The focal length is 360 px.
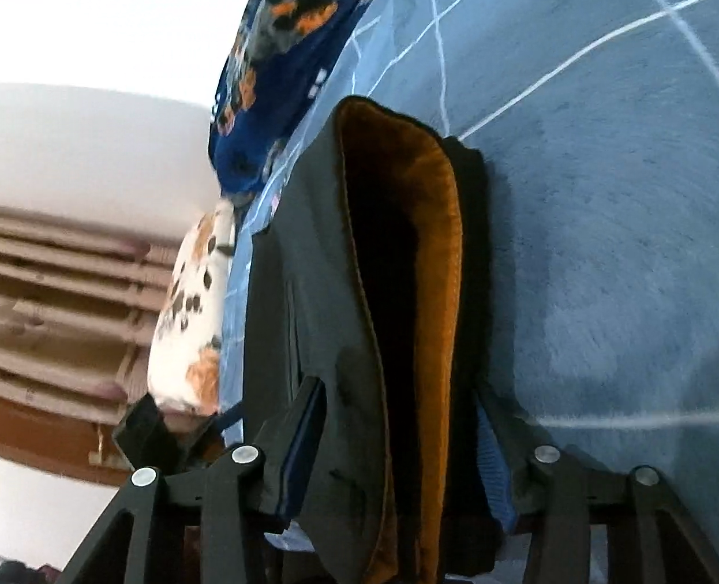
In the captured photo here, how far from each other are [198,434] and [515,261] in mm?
403

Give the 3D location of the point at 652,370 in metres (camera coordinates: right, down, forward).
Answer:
(0.073, 0.020, 0.065)

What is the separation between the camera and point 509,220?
11.9 cm

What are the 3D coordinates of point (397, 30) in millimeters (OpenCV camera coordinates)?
(27, -225, 243)

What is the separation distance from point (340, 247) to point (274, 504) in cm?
7.9

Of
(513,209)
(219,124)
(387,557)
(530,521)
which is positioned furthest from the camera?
(219,124)

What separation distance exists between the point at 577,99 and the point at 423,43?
15.4 centimetres

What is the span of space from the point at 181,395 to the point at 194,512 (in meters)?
0.965

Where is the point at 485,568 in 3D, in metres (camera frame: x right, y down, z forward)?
(0.041, 0.095, 0.089)

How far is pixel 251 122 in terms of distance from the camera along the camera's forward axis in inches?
20.15

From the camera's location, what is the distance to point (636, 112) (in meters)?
0.073

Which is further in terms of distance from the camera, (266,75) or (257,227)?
(257,227)

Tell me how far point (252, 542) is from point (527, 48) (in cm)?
19.2

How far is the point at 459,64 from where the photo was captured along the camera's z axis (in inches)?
6.35

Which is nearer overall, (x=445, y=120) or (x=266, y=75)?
(x=445, y=120)

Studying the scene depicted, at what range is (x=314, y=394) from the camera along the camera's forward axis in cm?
10.5

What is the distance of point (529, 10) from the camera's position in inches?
4.53

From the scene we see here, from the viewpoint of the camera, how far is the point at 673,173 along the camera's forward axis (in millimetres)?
64

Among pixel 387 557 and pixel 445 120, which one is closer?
pixel 387 557

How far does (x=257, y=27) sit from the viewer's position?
391mm

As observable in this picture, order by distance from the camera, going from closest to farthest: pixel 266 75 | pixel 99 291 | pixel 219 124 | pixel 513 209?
pixel 513 209, pixel 266 75, pixel 219 124, pixel 99 291

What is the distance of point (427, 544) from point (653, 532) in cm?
7.4

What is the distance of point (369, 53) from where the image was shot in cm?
28.9
